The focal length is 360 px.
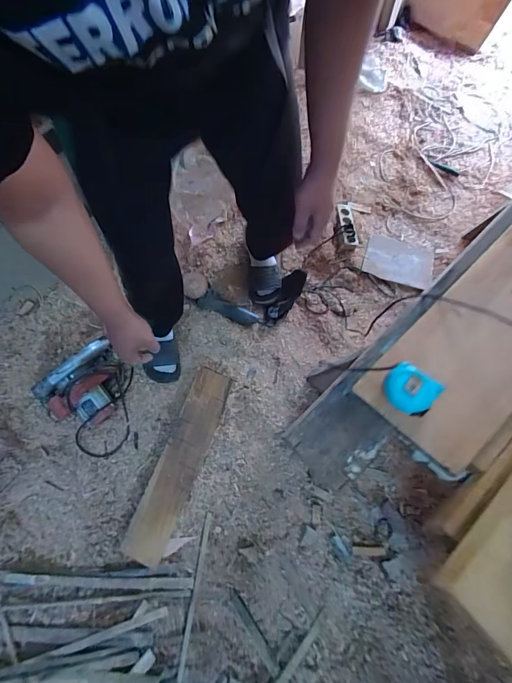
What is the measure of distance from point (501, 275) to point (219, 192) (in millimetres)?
963

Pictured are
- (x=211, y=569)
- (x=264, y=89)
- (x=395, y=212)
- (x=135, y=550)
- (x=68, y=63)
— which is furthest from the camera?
(x=395, y=212)

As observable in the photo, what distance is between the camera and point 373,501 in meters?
1.216

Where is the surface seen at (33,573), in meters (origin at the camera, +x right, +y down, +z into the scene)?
(-0.648, 0.660, 1.050)

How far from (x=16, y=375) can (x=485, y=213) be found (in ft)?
6.121

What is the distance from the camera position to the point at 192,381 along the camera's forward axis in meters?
1.185

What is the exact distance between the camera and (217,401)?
1.154 m

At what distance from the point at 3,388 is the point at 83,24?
126.8 cm

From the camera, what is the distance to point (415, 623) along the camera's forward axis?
3.848ft

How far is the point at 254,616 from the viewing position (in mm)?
1112

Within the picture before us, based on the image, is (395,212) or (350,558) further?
(395,212)

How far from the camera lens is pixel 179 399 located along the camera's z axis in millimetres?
1195

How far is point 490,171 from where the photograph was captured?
161.3 cm

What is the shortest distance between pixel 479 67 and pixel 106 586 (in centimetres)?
269.1

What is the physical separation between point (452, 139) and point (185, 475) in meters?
1.776

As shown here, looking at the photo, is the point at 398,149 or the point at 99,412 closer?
the point at 99,412

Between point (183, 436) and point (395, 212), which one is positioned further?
point (395, 212)

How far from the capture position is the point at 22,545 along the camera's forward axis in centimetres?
106.1

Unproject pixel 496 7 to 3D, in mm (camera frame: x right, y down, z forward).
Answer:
(1060, -1492, 1564)

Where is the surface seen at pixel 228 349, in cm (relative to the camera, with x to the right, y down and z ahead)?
(-10.3, 1.8, 124.4)

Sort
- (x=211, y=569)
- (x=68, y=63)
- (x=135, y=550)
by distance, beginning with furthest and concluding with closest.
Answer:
1. (x=211, y=569)
2. (x=135, y=550)
3. (x=68, y=63)

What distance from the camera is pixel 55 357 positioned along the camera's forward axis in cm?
117.0

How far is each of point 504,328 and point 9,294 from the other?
138.6 cm
